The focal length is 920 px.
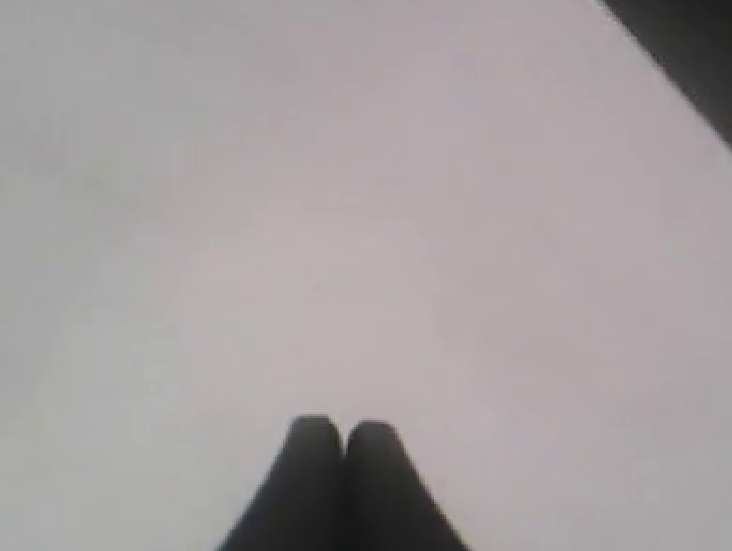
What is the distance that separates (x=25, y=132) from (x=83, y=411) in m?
0.08

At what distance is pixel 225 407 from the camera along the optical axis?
0.24 metres

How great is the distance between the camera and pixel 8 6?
0.878ft

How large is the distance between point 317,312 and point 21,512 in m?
0.09

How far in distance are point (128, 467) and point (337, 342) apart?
6.4 cm

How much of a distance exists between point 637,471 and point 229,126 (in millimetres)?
152

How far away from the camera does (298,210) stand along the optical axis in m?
0.26

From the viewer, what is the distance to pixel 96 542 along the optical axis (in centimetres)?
23.3

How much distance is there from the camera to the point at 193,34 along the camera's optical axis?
0.888 ft

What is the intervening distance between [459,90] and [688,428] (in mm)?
120

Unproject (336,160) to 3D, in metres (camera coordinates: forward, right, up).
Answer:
(0.268, -0.009, 0.034)

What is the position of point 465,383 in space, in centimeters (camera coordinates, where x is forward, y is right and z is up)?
(25.8, 2.8, -3.0)

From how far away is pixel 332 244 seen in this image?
26.2 centimetres

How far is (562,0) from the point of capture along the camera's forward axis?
0.989 feet

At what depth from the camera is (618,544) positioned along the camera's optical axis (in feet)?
0.84

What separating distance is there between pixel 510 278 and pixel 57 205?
0.13 metres

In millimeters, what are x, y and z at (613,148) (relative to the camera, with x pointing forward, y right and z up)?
(289, 77, 39)

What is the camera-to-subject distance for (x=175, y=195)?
25.7 cm
